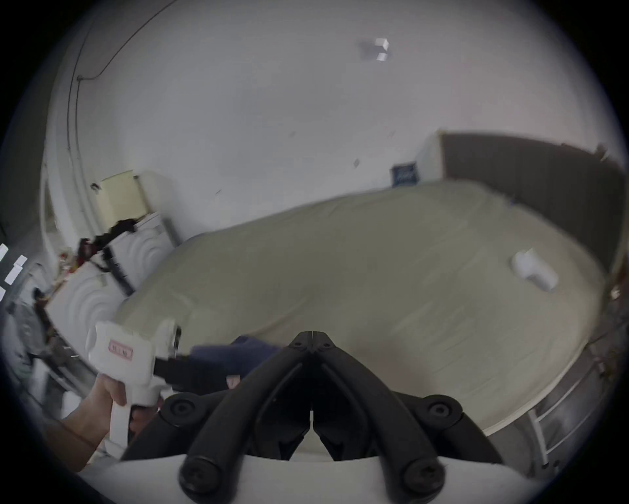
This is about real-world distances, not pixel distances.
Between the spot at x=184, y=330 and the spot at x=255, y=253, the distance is 37.9cm.
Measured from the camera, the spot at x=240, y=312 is 42.0cm away.
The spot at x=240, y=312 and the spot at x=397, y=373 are 36.6cm apart.
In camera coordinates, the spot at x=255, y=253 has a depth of 69.0cm.
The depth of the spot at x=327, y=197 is 117.8cm.
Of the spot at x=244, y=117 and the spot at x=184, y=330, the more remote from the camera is the spot at x=244, y=117.
